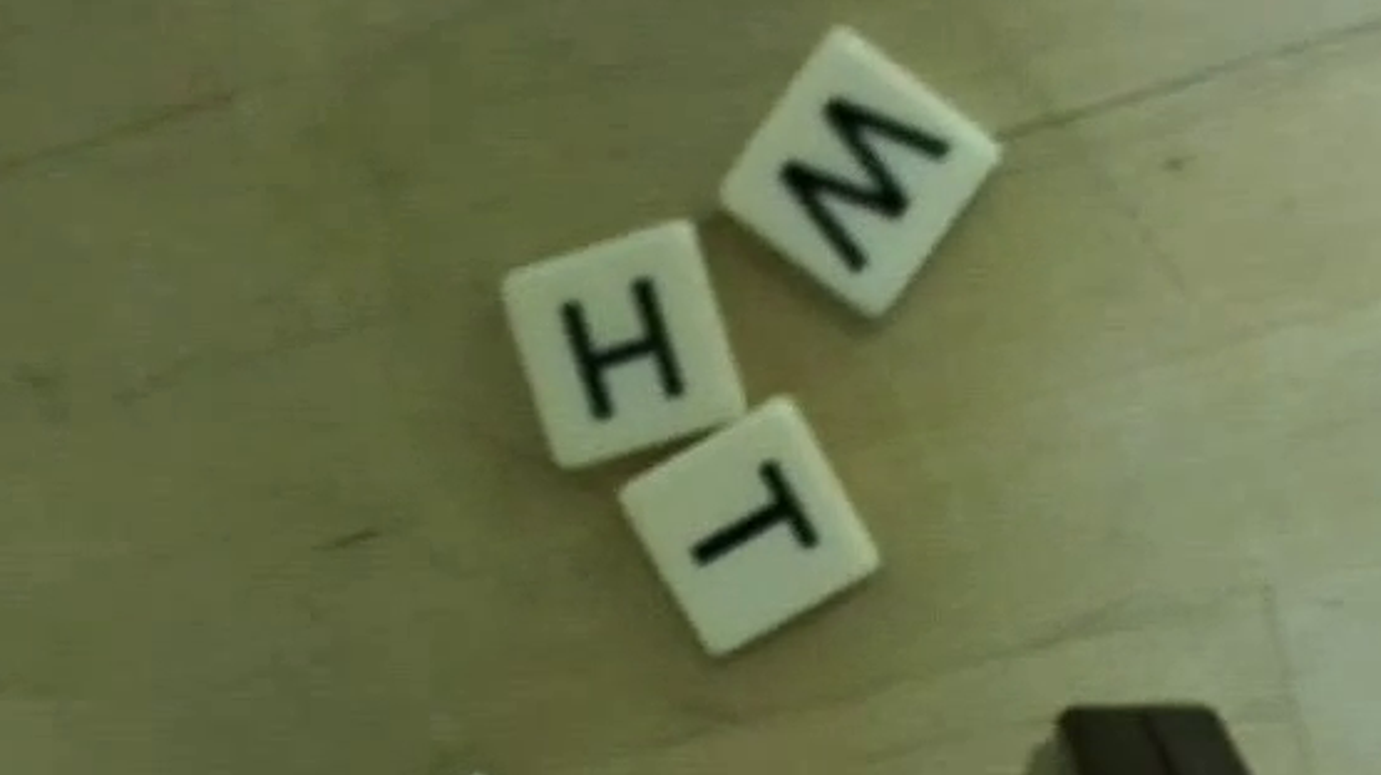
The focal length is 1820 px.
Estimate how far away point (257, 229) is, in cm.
17.3
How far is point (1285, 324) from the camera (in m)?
0.166
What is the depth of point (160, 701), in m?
0.185
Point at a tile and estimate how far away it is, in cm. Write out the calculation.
Location: (858, 172)
Edge pixels: (793, 259), (924, 84)
Span in pixels = √((924 - 793)² + (259 - 84)²) = 219 px
Real span ≈ 1.9 cm
Depth = focal length × real span / span in pixels = 1820 × 1.9 / 219 = 15.8 cm
